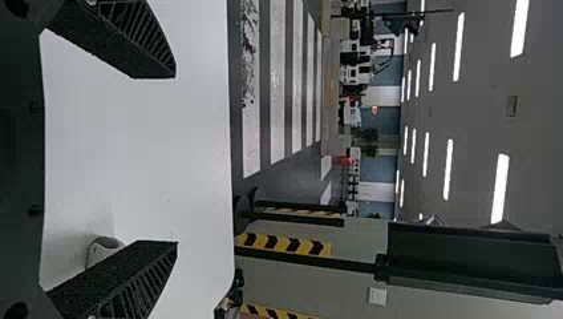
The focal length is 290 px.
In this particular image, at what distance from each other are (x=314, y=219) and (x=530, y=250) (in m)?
1.32

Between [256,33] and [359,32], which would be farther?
[359,32]

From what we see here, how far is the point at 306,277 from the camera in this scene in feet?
7.68

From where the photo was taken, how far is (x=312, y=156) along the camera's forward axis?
5.63m

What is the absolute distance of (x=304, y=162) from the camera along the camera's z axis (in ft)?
16.48

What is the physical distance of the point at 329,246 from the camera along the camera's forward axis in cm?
228.1

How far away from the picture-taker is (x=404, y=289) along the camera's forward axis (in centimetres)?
213.6

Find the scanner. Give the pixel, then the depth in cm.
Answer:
(102, 250), 29.7 cm

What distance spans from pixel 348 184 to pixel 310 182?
698.9 centimetres

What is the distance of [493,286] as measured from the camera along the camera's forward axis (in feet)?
4.13

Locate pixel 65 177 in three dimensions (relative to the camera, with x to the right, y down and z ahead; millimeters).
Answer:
(-225, 20, 293)

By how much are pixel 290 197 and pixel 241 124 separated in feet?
6.34

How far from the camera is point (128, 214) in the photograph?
373 millimetres

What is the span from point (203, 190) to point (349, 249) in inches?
76.80

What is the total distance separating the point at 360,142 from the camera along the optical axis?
1191.8 cm

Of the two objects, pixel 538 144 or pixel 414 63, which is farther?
pixel 414 63

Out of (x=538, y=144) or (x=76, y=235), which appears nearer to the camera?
(x=76, y=235)

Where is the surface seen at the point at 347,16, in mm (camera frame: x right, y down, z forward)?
(1405, -3253, 6592)
